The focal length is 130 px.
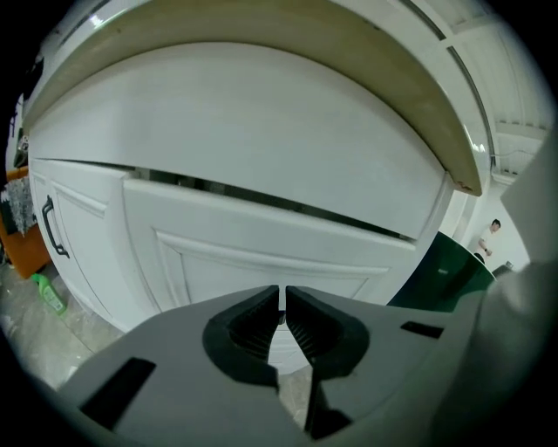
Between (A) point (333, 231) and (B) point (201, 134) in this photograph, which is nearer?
(B) point (201, 134)

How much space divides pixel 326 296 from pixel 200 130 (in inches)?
5.70

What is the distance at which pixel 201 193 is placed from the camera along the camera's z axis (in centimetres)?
9.2

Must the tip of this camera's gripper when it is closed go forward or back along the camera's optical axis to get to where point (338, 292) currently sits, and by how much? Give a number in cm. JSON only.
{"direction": "forward", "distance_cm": 2.3}

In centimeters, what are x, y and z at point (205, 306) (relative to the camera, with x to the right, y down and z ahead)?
(-4.4, 5.1, 6.6)

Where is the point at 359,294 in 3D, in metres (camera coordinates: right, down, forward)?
(0.105, 0.093, 0.141)

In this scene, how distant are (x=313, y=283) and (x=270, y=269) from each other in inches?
1.90

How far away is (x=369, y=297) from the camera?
14.9 centimetres

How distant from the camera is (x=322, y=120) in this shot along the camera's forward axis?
0.078 m

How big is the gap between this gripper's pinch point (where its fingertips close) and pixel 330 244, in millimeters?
52

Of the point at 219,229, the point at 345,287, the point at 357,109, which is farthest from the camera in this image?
the point at 345,287

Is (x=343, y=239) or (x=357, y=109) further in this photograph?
(x=343, y=239)

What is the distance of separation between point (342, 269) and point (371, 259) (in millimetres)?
37

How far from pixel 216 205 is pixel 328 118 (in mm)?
105

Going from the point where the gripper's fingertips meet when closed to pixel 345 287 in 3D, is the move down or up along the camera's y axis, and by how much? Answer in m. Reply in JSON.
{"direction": "down", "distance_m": 0.022}

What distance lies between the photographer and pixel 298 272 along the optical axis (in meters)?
0.118

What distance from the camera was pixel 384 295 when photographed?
0.155 m

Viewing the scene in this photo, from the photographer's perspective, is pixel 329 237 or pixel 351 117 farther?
pixel 329 237

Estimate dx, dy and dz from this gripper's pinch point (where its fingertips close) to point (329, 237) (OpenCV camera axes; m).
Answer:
(0.038, -0.039, 0.001)

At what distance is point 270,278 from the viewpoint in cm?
11.8

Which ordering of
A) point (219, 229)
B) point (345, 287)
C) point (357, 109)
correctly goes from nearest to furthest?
point (357, 109)
point (219, 229)
point (345, 287)

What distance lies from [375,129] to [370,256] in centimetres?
12.0

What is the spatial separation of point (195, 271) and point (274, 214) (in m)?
0.093

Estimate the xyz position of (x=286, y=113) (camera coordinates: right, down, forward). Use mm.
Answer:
(6, -73, 73)

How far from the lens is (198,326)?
1.96 inches

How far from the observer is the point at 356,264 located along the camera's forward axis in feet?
0.396

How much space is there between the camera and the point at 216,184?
92 millimetres
